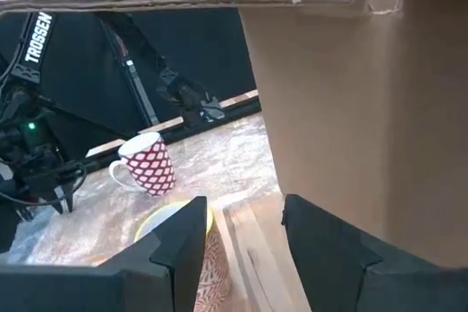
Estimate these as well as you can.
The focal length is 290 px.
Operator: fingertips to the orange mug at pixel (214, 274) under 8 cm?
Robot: Nope.
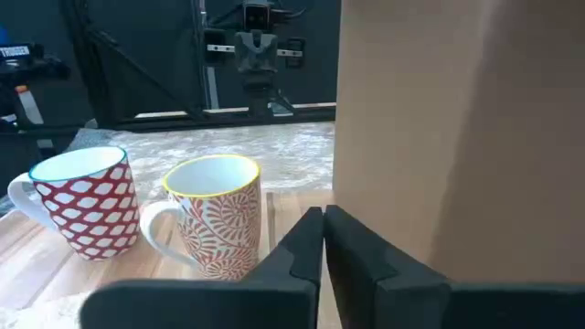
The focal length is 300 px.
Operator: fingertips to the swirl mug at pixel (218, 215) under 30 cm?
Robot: Yep.
